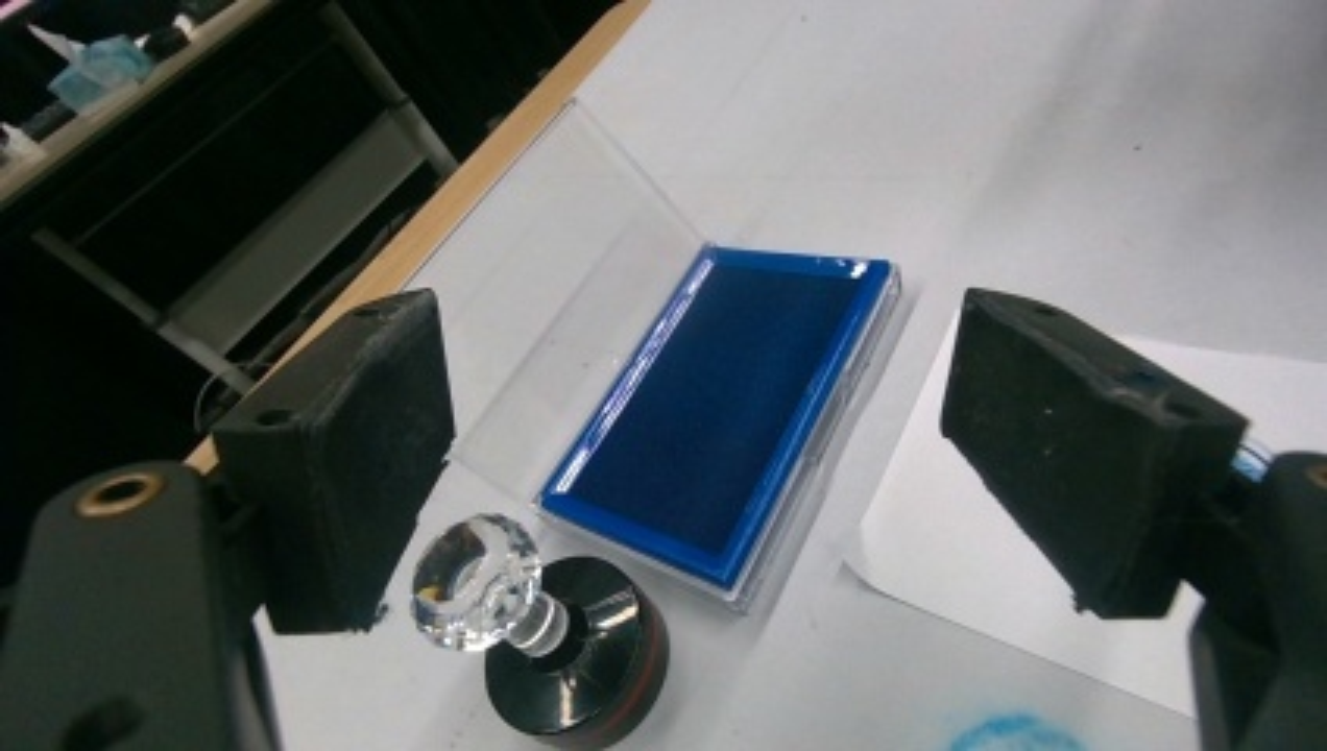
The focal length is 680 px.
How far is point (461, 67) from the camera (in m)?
2.07
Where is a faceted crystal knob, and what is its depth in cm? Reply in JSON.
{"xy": [480, 605], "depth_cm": 16.0}
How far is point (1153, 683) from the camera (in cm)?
15.5
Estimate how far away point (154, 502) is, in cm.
6.4
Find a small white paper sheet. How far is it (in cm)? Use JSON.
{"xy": [943, 552], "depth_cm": 19.1}
